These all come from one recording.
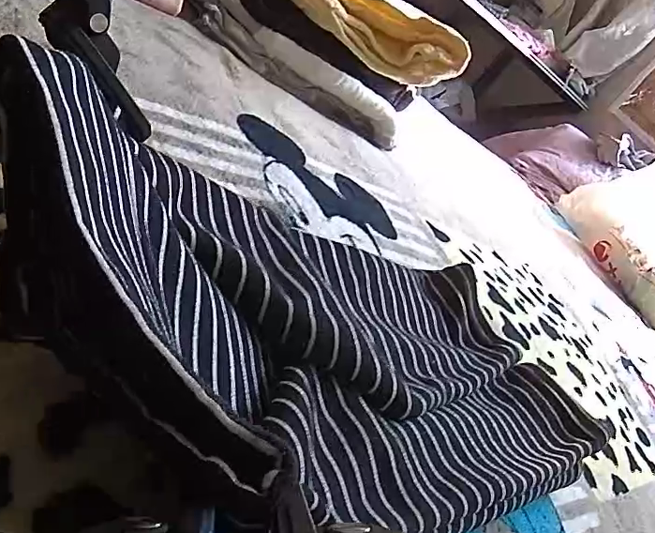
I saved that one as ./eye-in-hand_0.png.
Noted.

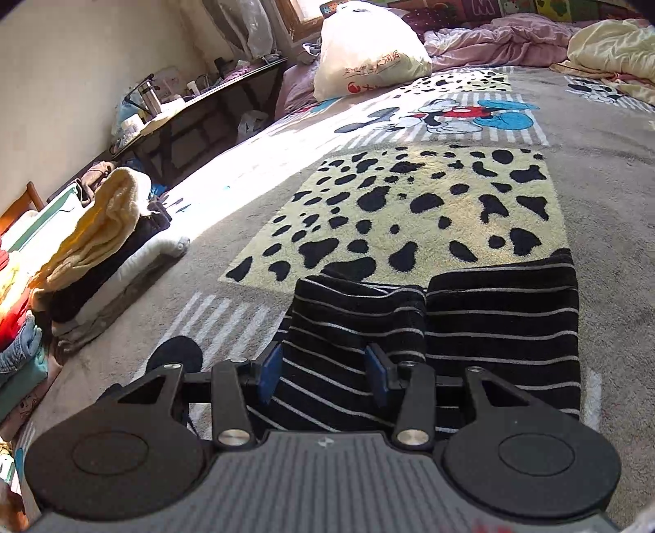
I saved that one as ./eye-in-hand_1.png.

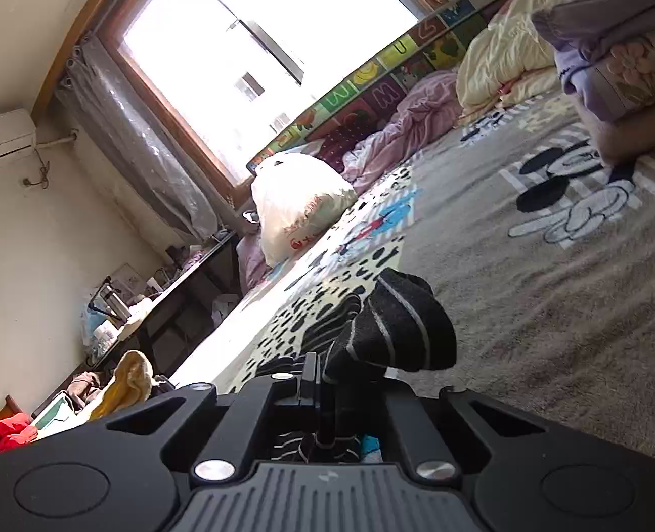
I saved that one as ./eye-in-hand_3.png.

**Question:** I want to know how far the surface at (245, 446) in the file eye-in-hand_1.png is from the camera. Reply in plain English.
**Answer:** Looks like 55 millimetres.

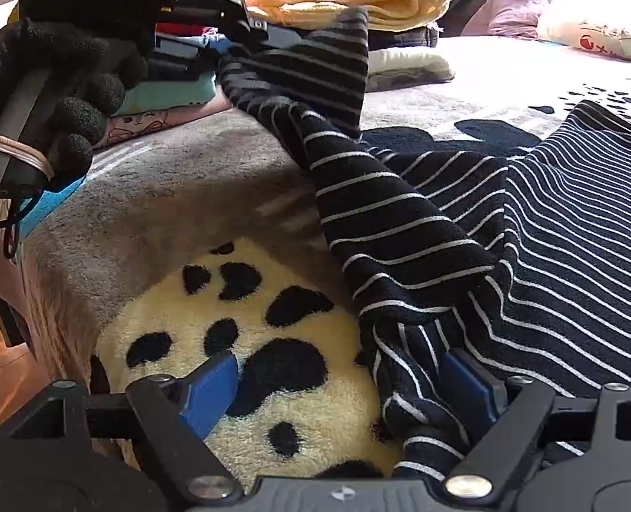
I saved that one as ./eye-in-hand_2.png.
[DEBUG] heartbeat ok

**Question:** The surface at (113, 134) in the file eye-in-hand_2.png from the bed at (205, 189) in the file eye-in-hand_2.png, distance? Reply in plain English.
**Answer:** Estimated: 176 millimetres.

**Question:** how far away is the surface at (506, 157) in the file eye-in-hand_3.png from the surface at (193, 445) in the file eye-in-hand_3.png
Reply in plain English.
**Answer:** Somewhere around 576 millimetres.

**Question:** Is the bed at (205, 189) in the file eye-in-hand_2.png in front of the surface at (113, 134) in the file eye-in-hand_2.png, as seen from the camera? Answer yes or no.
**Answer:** Yes

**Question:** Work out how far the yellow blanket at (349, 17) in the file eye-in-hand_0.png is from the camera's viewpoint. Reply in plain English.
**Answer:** Maybe 669 millimetres.

